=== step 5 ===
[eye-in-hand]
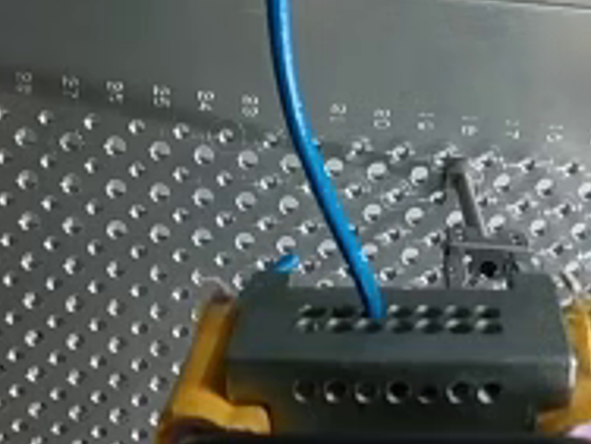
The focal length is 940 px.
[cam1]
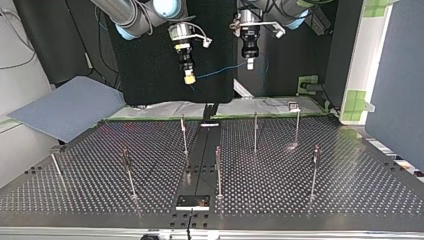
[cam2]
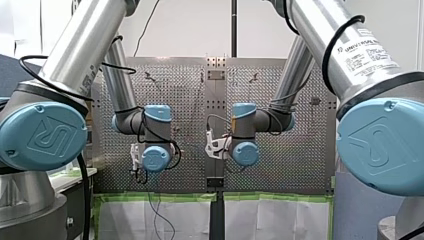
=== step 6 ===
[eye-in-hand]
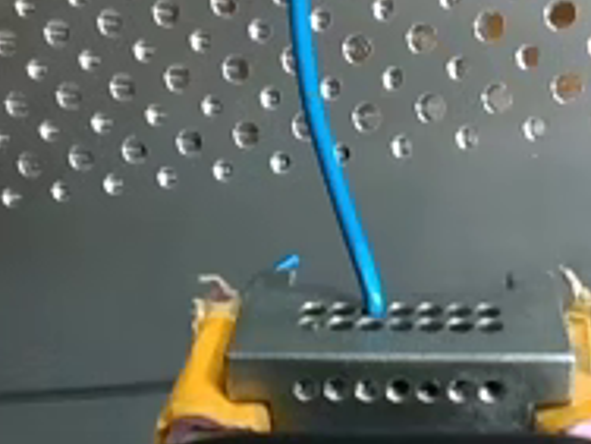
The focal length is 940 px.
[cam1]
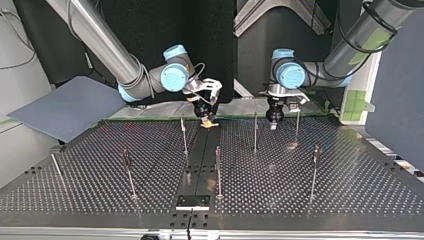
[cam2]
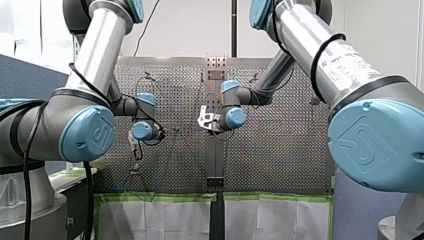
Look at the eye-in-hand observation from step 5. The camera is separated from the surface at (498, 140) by 17.8 inches.
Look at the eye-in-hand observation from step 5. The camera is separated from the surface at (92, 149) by 18.7 inches.
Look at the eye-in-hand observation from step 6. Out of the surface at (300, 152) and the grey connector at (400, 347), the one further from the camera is the surface at (300, 152).
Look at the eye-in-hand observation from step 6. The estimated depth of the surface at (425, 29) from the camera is 11.9 inches.
